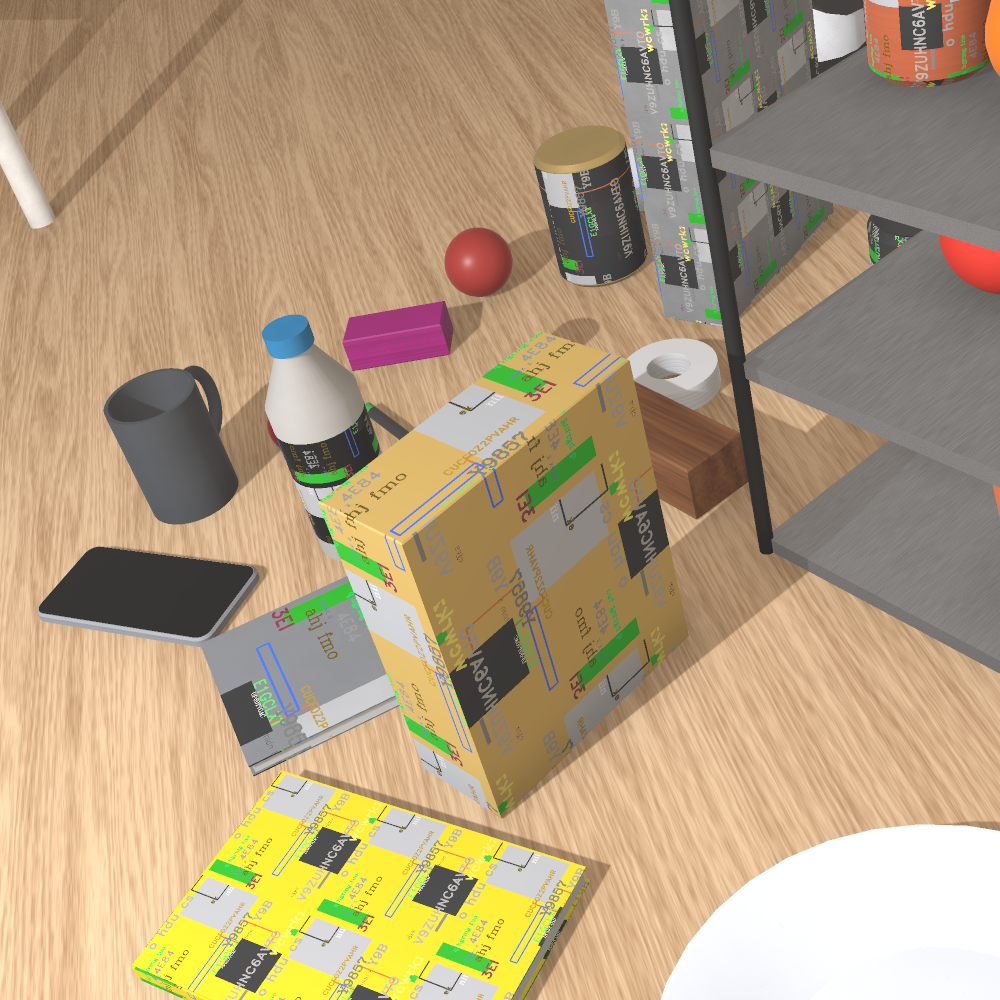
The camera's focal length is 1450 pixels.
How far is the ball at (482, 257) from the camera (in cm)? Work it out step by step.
True size ≈ 5.5 cm
Opposite edges: (454, 286), (502, 238)
Size in the image = √((502 − 454)² + (286 − 238)²) = 68 px
Depth = focal length × true size / size in the image = 1450 × 5.5 / 68 = 117.3 cm
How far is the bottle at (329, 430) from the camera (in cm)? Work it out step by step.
True size ≈ 6.0 cm
Opposite edges: (281, 450), (368, 415)
Size in the image = √((368 − 281)² + (450 − 415)²) = 94 px
Depth = focal length × true size / size in the image = 1450 × 6.0 / 94 = 92.6 cm
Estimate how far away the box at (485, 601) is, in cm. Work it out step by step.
True size ≈ 17.7 cm
Opposite edges: (388, 676), (653, 473)
Size in the image = √((653 − 388)² + (676 − 473)²) = 334 px
Depth = focal length × true size / size in the image = 1450 × 17.7 / 334 = 76.8 cm
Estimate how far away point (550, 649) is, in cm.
76.1
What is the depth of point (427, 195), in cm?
138.8
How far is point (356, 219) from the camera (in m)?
1.38
